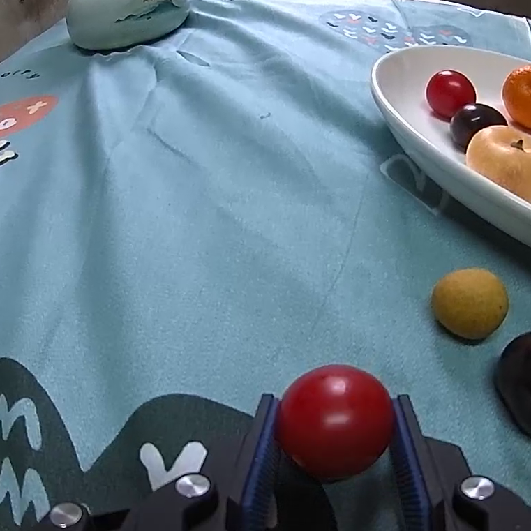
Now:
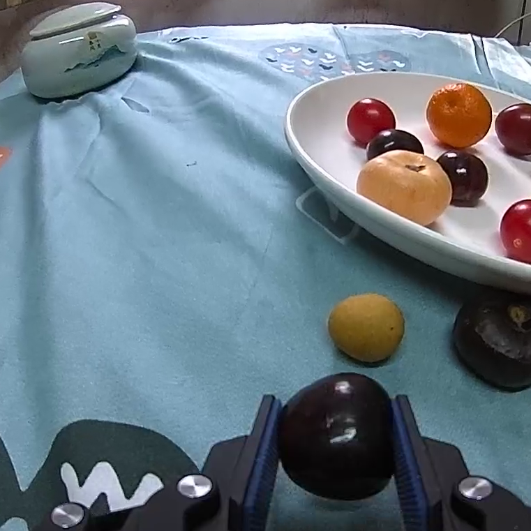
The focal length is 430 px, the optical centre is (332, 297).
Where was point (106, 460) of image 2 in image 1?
[197, 440]
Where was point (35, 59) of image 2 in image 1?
[83, 9]
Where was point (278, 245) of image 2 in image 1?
[369, 211]
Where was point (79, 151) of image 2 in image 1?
[136, 102]
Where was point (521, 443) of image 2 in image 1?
out of view
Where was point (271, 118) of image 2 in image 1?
[342, 83]
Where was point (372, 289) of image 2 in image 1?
[472, 264]
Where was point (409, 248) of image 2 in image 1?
[511, 226]
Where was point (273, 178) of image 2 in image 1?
[352, 142]
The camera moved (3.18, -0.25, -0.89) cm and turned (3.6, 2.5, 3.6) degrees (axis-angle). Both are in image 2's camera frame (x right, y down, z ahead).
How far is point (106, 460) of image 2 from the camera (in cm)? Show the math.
Same point in image 1: (197, 440)
Lens distortion: too large to triangulate
Estimated depth ~ 12.0 cm
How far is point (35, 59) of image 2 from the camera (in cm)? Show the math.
Same point in image 1: (83, 9)
Lens distortion: too large to triangulate
Estimated depth ~ 31.1 cm
